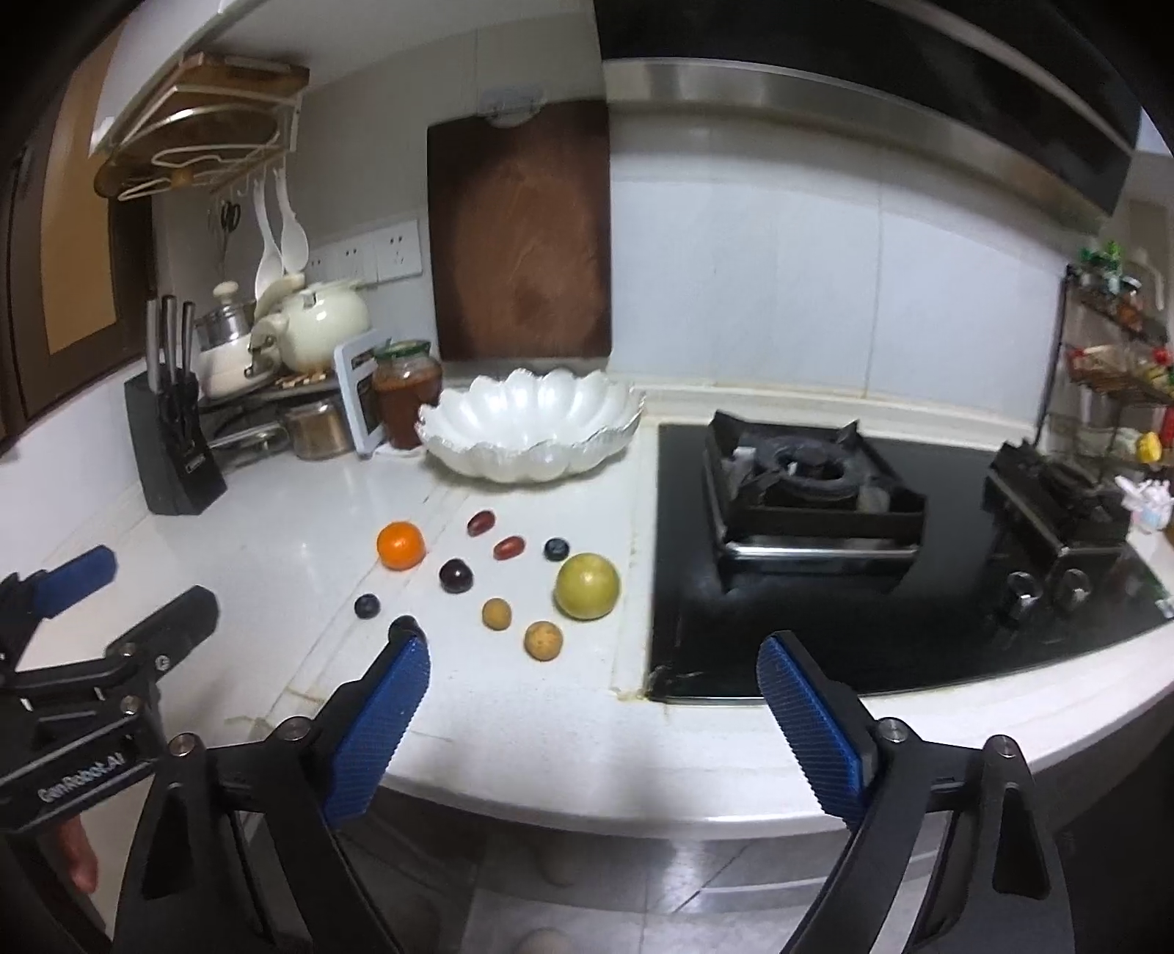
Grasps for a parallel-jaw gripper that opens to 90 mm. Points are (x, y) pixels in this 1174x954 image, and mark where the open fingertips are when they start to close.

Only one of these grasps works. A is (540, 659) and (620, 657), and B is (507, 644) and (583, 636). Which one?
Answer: B

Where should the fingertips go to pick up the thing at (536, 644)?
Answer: [[507, 649], [584, 647]]

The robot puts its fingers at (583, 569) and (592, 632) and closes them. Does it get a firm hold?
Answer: Yes

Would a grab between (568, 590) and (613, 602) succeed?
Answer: No

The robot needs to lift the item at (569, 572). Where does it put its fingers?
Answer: [[546, 583], [632, 617]]

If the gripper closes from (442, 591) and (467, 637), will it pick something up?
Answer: No

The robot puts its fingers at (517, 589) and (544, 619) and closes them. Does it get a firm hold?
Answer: No

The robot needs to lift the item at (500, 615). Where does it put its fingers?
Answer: [[471, 626], [526, 613]]

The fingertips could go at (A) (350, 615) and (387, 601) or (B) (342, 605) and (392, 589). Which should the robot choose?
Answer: A

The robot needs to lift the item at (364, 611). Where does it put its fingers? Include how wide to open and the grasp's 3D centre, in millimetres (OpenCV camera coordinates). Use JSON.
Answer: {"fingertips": [[343, 619], [395, 601]], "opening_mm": 49, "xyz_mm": [-186, 88, 336]}

